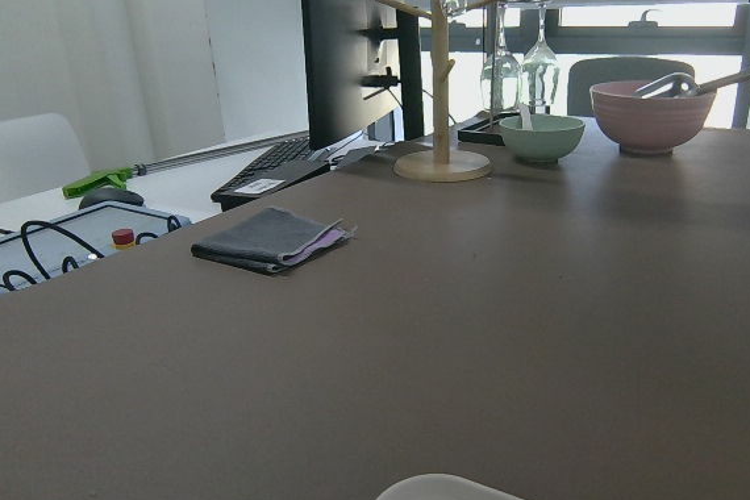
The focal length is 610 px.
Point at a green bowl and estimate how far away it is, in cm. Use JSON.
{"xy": [554, 136], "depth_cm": 91.5}
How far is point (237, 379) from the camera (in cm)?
43.2
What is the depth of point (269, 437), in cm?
37.4
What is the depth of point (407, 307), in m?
0.526
